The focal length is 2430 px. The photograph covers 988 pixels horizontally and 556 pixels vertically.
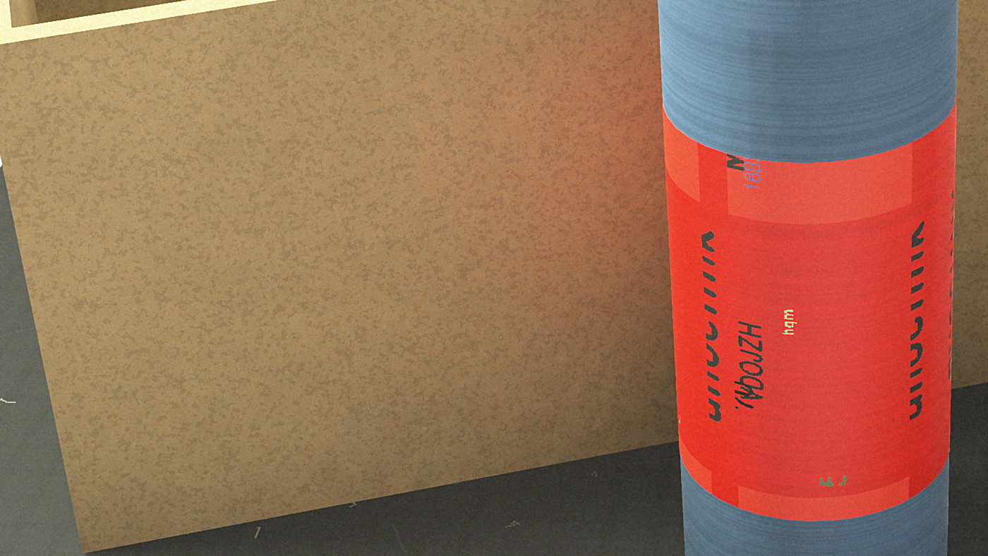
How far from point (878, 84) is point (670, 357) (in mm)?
176

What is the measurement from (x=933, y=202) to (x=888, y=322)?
0.033 metres

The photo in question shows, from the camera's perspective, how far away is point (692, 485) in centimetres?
68.2

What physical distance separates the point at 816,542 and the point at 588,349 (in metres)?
0.111

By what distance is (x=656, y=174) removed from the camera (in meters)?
0.717

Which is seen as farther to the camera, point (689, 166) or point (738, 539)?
point (738, 539)

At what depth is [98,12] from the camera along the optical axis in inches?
38.03

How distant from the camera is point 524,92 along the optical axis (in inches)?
27.35

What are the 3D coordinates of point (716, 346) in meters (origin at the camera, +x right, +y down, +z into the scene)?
(0.059, 0.018, 0.644)

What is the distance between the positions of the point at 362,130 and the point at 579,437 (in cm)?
13.1

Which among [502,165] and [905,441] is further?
[502,165]

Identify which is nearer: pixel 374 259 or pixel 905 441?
pixel 905 441

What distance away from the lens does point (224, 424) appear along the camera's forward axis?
2.388 ft

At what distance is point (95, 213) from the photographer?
0.685m

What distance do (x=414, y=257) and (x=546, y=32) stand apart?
79 mm

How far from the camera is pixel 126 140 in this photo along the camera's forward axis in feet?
2.217

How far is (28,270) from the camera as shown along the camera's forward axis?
0.689m

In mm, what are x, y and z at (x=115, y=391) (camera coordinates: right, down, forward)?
(-111, 33, 714)

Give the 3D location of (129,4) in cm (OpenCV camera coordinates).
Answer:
(-14.5, -10.9, 96.7)

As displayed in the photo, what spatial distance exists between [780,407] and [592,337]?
0.110 m

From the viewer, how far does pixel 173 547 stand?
739 mm
